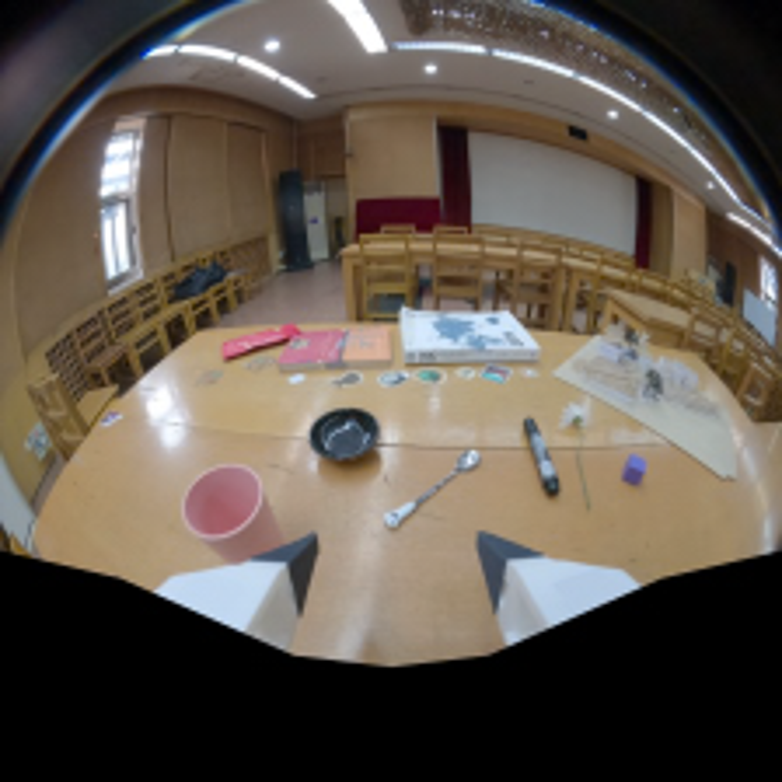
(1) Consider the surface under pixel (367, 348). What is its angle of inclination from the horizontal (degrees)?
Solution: approx. 1°
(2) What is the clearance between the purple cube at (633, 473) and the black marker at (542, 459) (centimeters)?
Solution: approx. 11 centimetres
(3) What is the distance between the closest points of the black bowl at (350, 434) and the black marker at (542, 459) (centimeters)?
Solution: approx. 20 centimetres
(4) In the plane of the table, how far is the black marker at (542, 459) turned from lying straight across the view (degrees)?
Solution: approx. 87°
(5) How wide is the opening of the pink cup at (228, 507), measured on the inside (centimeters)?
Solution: approx. 7 centimetres
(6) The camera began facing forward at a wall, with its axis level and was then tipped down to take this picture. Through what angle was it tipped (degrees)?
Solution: approx. 34°
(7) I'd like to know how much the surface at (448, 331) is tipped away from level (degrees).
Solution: approx. 3°
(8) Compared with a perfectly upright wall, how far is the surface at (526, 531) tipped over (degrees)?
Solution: approx. 90°
